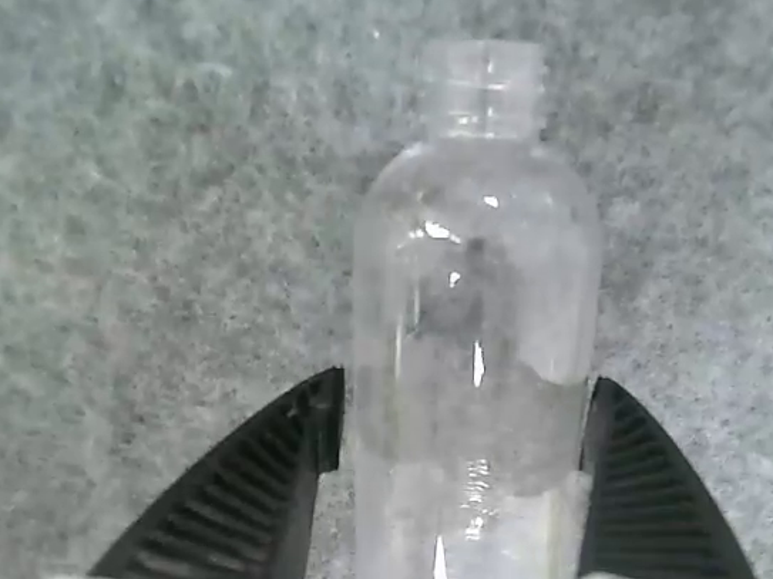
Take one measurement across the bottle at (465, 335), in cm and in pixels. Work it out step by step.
Real size ≈ 5.1 cm
Edges: (354, 334), (592, 337)
Size in pixels = √((592 − 354)² + (337 − 334)²) = 238 px
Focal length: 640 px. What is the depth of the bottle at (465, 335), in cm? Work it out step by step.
Depth = focal length × real size ÷ size in pixels = 640 × 5.1 ÷ 238 = 13.7 cm
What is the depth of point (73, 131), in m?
0.118
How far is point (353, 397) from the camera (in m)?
0.135
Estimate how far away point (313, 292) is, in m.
0.133
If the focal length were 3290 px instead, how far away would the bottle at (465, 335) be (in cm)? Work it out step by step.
Depth = focal length × real size ÷ size in pixels = 3290 × 5.1 ÷ 238 = 70.5 cm
